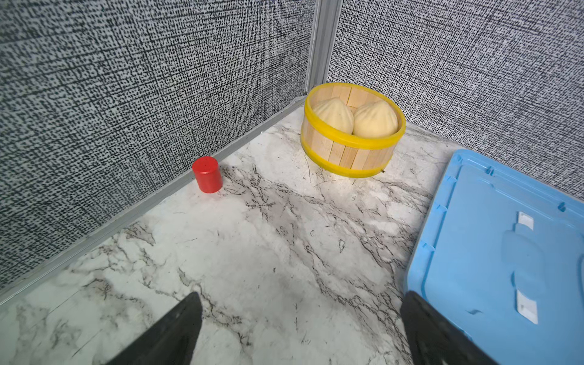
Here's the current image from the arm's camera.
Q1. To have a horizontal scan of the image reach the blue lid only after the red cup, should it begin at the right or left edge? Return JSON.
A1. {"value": "left"}

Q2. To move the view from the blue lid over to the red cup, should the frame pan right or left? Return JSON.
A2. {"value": "left"}

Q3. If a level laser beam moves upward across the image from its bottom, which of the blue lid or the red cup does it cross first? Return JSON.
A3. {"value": "the blue lid"}

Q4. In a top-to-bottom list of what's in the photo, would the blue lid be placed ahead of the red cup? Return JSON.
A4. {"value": "no"}

